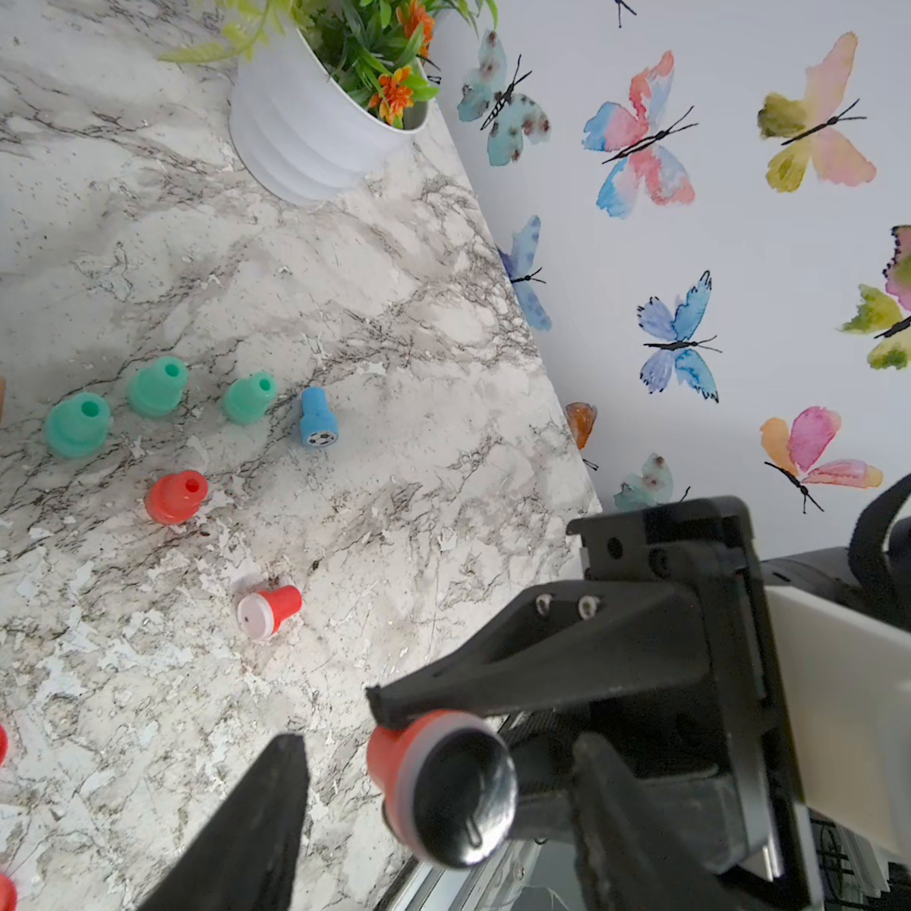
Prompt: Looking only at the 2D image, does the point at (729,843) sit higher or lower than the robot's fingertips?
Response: Lower

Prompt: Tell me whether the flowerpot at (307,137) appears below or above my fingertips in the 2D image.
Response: Above

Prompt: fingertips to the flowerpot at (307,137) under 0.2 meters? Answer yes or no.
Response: No

